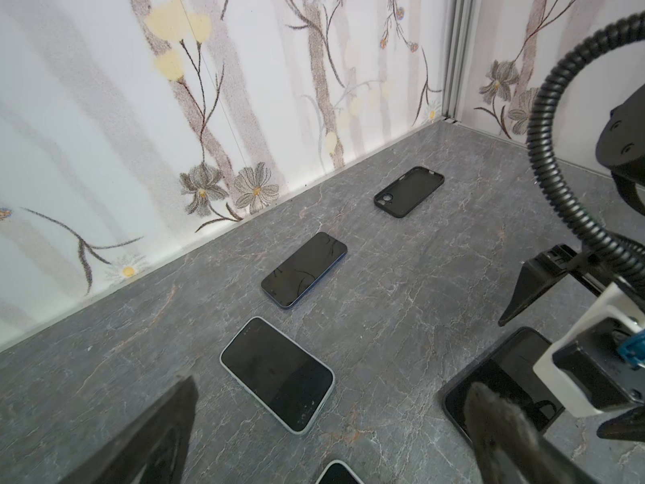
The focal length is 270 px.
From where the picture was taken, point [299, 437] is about 29.9 cm away.
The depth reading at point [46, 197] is 42.6 cm.
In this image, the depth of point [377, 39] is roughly 58.6 cm.
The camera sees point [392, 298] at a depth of 39.2 cm.
